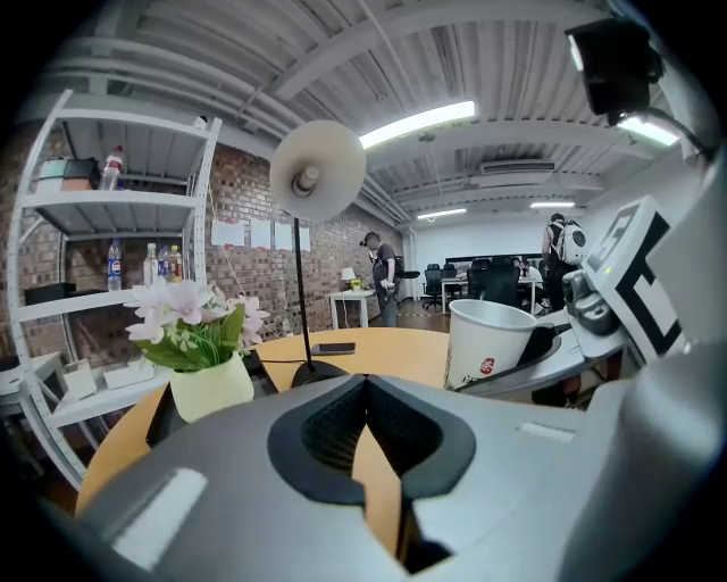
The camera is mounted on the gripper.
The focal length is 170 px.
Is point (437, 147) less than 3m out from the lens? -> Yes
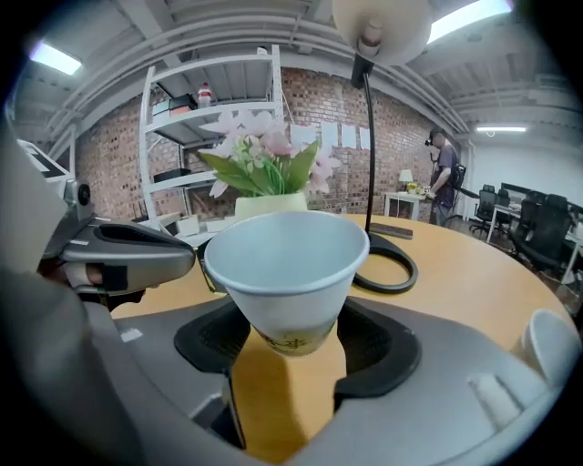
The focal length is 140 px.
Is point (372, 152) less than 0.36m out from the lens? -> Yes
